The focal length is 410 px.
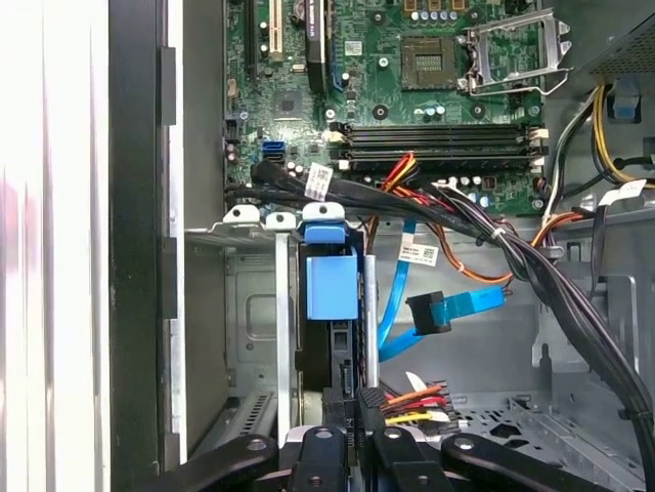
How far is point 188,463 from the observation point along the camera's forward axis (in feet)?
0.328

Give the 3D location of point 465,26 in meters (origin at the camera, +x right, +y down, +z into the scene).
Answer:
(0.109, -0.174, 0.312)

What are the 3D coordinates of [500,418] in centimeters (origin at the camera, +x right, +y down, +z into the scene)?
(12.8, 12.2, 29.3)

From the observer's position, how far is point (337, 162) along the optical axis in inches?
12.15

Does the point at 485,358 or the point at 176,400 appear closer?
the point at 176,400

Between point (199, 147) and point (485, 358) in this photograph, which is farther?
point (485, 358)

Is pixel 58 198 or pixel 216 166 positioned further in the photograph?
pixel 58 198

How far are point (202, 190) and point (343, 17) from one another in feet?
0.599

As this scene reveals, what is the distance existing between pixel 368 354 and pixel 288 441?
70 millimetres

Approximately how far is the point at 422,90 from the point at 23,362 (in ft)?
1.272

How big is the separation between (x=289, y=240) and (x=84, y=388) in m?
0.265

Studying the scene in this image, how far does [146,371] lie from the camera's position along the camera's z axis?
152 millimetres

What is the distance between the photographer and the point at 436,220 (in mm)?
250

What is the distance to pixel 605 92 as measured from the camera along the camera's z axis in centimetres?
29.7

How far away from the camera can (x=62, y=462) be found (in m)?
0.327

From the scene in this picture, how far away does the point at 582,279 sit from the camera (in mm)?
247

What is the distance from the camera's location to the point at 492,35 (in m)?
0.312

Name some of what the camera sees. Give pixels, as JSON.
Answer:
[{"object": "blue flat disk wire", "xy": [435, 311]}]
